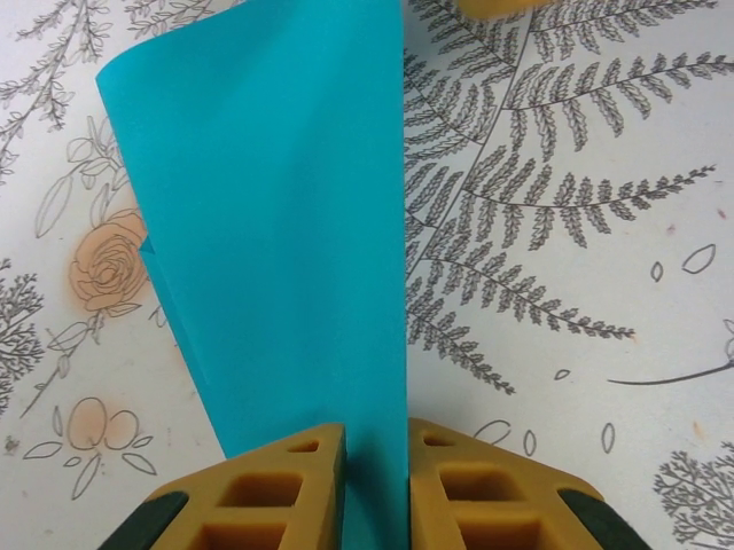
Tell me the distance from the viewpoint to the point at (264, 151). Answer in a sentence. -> Measured from the camera, the point at (264, 151) is 12.0 centimetres away.
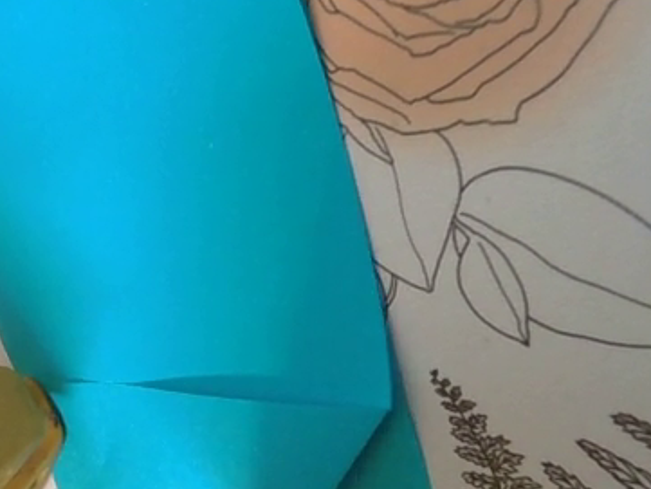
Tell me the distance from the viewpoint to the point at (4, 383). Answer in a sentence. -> Measured from the camera, the point at (4, 383) is 12.3 centimetres away.
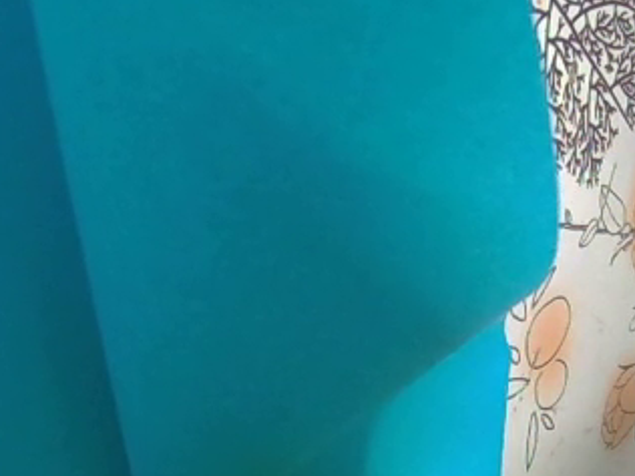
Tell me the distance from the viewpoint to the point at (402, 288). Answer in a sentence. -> Measured from the camera, the point at (402, 288) is 8.5 centimetres away.
